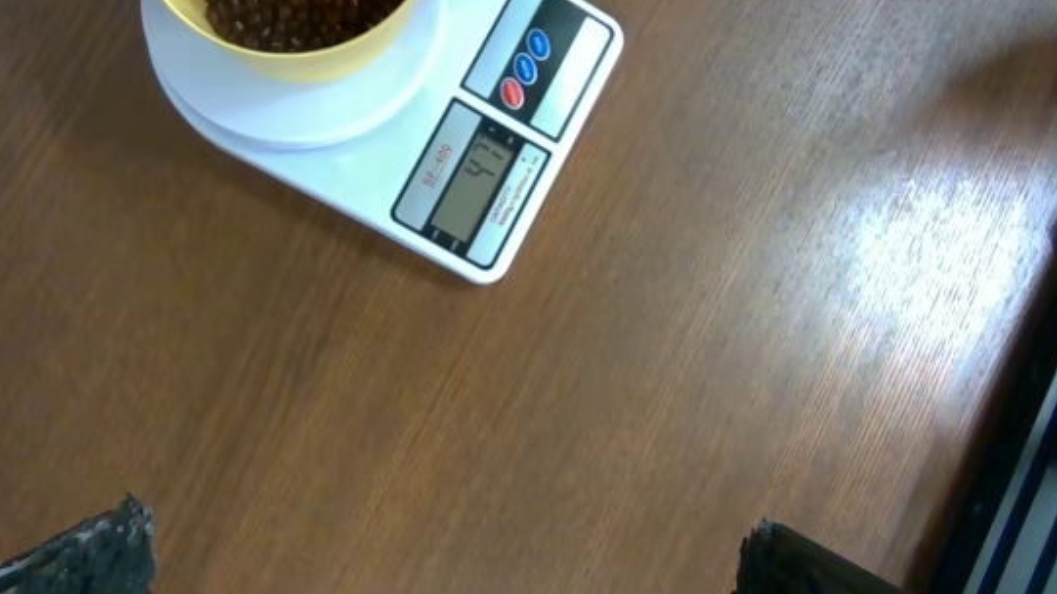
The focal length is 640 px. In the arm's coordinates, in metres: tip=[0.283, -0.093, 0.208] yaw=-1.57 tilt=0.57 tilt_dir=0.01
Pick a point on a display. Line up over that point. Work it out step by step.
Display: pixel (479, 176)
Spot straight below the gripper: (458, 446)
Error right in the picture ≈ 0.009 m
Error up in the picture ≈ 0.130 m
Picture right, in the arm's axes = (cos(yaw), sin(yaw)) = (cos(-1.57), sin(-1.57)) = (0.001, -1.000)
Picture up, in the arm's axes = (-sin(yaw), cos(yaw)) = (1.000, 0.001)
Move = error right * picture right + error up * picture up = 0.009 * (0.001, -1.000) + 0.130 * (1.000, 0.001) = (0.130, -0.009) m
Goal = tip + move = (0.283, -0.093) + (0.130, -0.009) = (0.413, -0.102) m
Distance to move = sqrt(0.130^2 + (-0.009)^2) = 0.130 m
Lined up before the move (within 0.02 m)? 0.130 >= 0.02, so no
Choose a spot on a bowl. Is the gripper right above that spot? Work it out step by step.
Bowl: pixel (319, 65)
Spot straight below the gripper: (458, 446)
Error right in the picture ≈ -0.057 m
Error up in the picture ≈ 0.157 m
Picture right, in the arm's axes = (cos(yaw), sin(yaw)) = (cos(-1.57), sin(-1.57)) = (0.001, -1.000)
Picture up, in the arm's axes = (-sin(yaw), cos(yaw)) = (1.000, 0.001)
Move = error right * picture right + error up * picture up = -0.057 * (0.001, -1.000) + 0.157 * (1.000, 0.001) = (0.157, 0.057) m
Goal = tip + move = (0.283, -0.093) + (0.157, 0.057) = (0.440, -0.036) m
Distance to move = sqrt(0.157^2 + 0.057^2) = 0.167 m
Lined up (within 0.02 m)? 0.167 >= 0.02, so no
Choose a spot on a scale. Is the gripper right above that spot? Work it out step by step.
Scale: pixel (426, 143)
Spot straight below the gripper: (458, 446)
Error right in the picture ≈ -0.016 m
Error up in the picture ≈ 0.145 m
Picture right, in the arm's axes = (cos(yaw), sin(yaw)) = (cos(-1.57), sin(-1.57)) = (0.001, -1.000)
Picture up, in the arm's axes = (-sin(yaw), cos(yaw)) = (1.000, 0.001)
Move = error right * picture right + error up * picture up = -0.016 * (0.001, -1.000) + 0.145 * (1.000, 0.001) = (0.145, 0.016) m
Goal = tip + move = (0.283, -0.093) + (0.145, 0.016) = (0.428, -0.077) m
Distance to move = sqrt(0.145^2 + 0.016^2) = 0.146 m
Lined up (within 0.02 m)? 0.146 >= 0.02, so no
